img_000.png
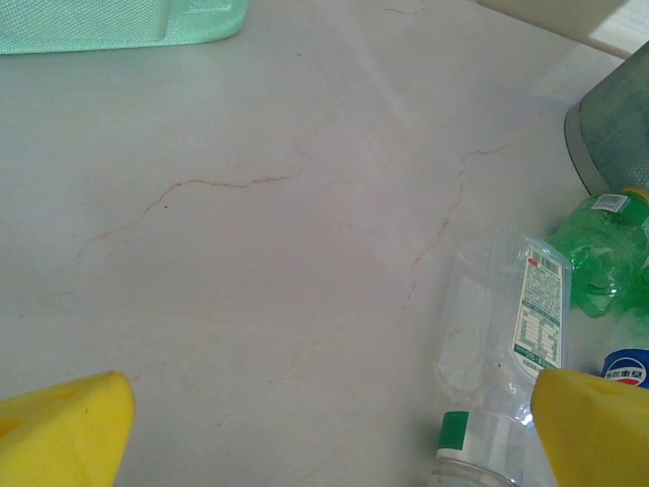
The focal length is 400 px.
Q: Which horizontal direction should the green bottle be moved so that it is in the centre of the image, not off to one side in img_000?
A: Left
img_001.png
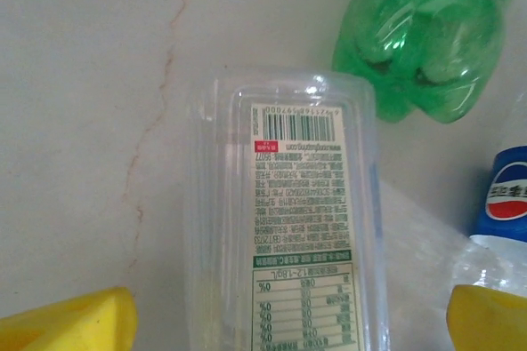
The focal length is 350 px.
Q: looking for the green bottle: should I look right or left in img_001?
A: Right
